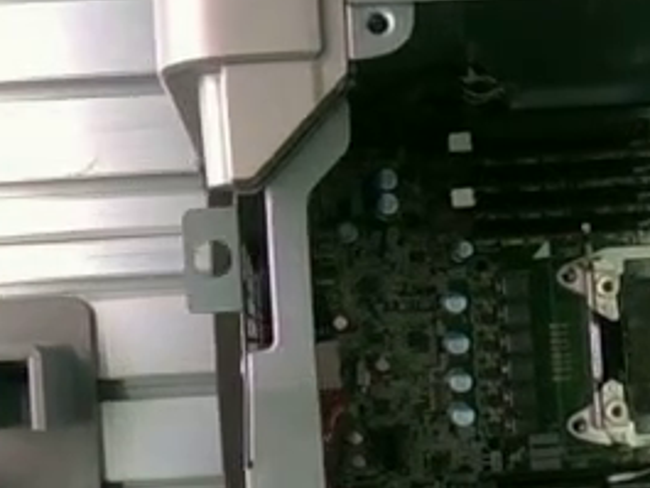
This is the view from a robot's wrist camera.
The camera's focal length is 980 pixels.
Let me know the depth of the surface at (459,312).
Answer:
36.2 cm
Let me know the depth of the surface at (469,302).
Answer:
36.2 cm
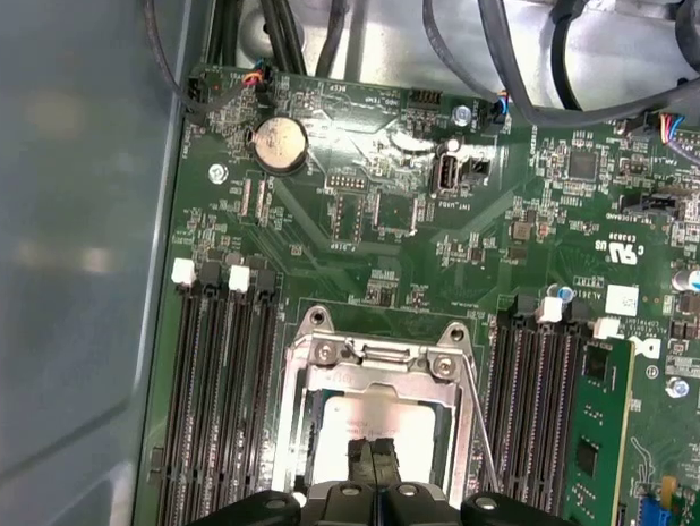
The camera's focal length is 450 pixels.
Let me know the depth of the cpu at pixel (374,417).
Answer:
16.9 cm
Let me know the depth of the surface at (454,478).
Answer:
17.5 cm
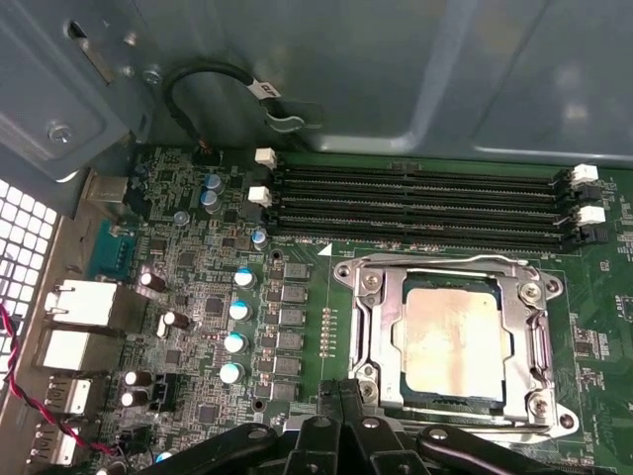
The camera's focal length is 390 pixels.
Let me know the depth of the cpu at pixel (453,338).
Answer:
16.2 cm
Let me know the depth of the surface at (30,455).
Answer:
14.8 cm
